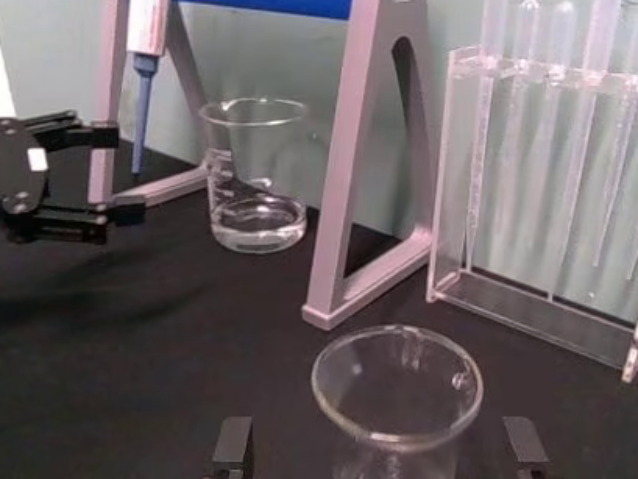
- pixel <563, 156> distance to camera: 0.427 m.
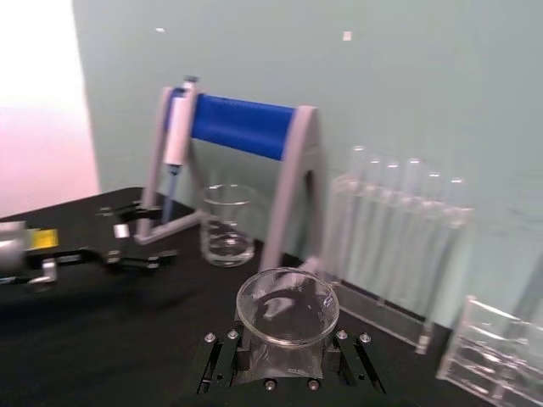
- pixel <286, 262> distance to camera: 0.579 m.
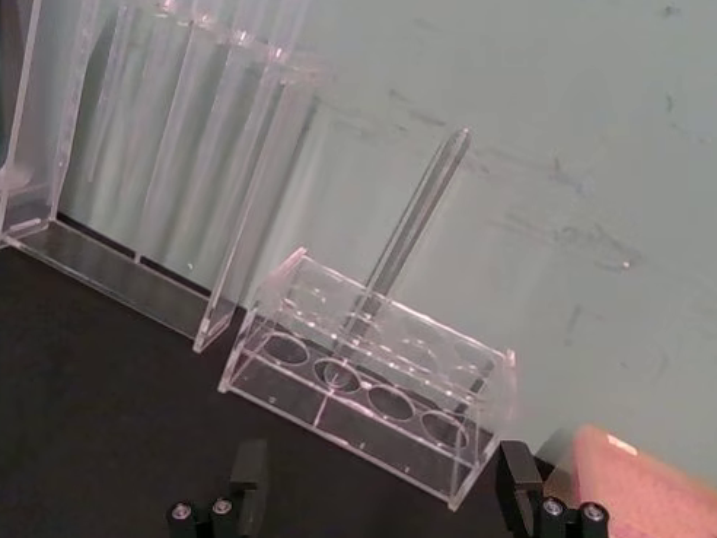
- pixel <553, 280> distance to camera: 0.364 m.
